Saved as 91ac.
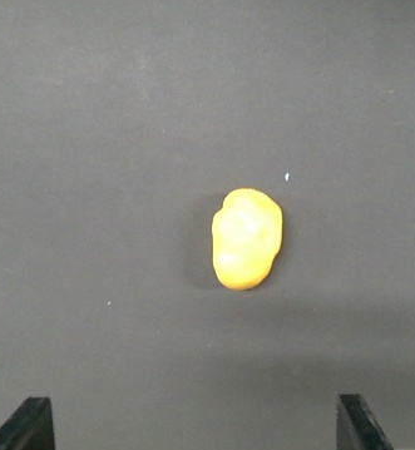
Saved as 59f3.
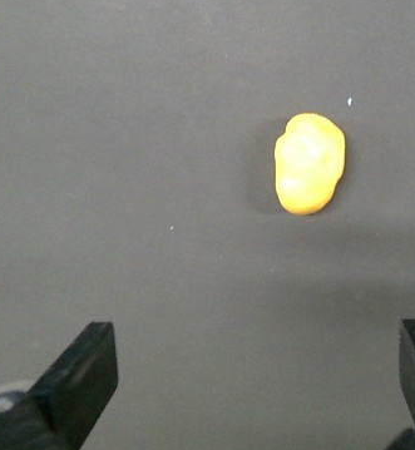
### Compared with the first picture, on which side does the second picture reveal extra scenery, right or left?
Left.

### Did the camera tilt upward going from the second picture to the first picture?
Yes.

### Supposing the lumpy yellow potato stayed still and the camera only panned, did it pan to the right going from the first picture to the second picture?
No.

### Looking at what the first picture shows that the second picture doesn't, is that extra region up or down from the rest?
Up.

